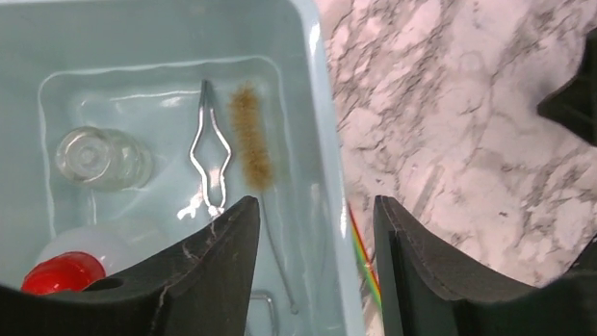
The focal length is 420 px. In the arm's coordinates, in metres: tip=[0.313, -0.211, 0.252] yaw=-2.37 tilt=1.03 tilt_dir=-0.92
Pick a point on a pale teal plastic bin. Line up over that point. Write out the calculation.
Pale teal plastic bin: pixel (55, 57)
Going straight down, the gripper lands at: (277, 211)
Offset right in the picture ≈ -0.156 m
Offset up in the picture ≈ 0.103 m
Picture right, in the arm's axes = (cos(yaw), sin(yaw)) = (cos(-2.37), sin(-2.37)) = (-0.717, -0.697)
Picture up, in the arm's axes = (-sin(yaw), cos(yaw)) = (0.697, -0.717)
Move = offset right · picture right + offset up · picture up = -0.156 · (-0.717, -0.697) + 0.103 · (0.697, -0.717) = (0.184, 0.035) m
Target = tip + move = (0.313, -0.211) + (0.184, 0.035) = (0.497, -0.176) m
Distance to move = √(0.184² + 0.035²) = 0.187 m
Lined up already (within 0.02 m)? 0.187 ≥ 0.02, so no
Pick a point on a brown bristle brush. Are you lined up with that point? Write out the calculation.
Brown bristle brush: pixel (246, 112)
Going straight down, the gripper lands at: (277, 211)
Offset right in the picture ≈ -0.030 m
Offset up in the picture ≈ 0.087 m
Picture right, in the arm's axes = (cos(yaw), sin(yaw)) = (cos(-2.37), sin(-2.37)) = (-0.717, -0.697)
Picture up, in the arm's axes = (-sin(yaw), cos(yaw)) = (0.697, -0.717)
Move = offset right · picture right + offset up · picture up = -0.030 · (-0.717, -0.697) + 0.087 · (0.697, -0.717) = (0.082, -0.041) m
Target = tip + move = (0.313, -0.211) + (0.082, -0.041) = (0.395, -0.252) m
Distance to move = √(0.082² + (-0.041)²) = 0.092 m
Lined up (within 0.02 m)? 0.092 ≥ 0.02, so no
